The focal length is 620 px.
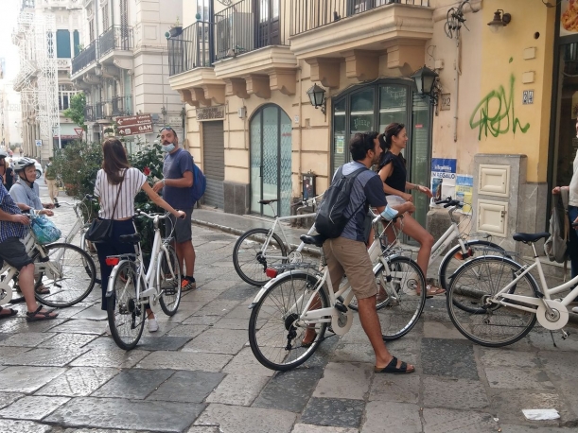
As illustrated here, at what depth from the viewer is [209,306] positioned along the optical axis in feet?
21.9

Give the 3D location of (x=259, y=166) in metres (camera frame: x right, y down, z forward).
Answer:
(-0.70, -1.19, 14.89)

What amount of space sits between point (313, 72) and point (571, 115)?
5.13 meters

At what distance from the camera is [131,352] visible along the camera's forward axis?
206 inches

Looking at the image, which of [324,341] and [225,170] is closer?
[324,341]

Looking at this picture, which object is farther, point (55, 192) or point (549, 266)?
point (55, 192)

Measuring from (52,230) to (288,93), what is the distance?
7.45 m

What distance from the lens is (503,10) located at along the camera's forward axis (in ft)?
26.0

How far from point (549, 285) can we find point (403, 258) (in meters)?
1.38

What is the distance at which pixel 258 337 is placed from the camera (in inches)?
180

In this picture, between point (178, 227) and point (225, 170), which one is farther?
point (225, 170)

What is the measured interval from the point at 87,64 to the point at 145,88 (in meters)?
7.87

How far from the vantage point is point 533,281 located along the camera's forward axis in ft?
16.2

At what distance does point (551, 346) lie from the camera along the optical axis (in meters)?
5.16

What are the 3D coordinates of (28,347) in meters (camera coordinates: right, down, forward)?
(-2.25, 1.13, 5.39)

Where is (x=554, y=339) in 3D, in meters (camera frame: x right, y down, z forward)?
(2.28, 1.06, 5.34)

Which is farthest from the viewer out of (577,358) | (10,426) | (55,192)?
(55,192)

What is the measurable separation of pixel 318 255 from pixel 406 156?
2290mm

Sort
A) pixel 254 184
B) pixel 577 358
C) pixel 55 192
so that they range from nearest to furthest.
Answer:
1. pixel 577 358
2. pixel 254 184
3. pixel 55 192

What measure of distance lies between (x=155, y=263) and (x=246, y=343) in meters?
1.14

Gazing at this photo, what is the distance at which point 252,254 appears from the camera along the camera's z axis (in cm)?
762

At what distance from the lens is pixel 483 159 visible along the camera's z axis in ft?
27.3

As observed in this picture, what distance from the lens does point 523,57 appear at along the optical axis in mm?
7781
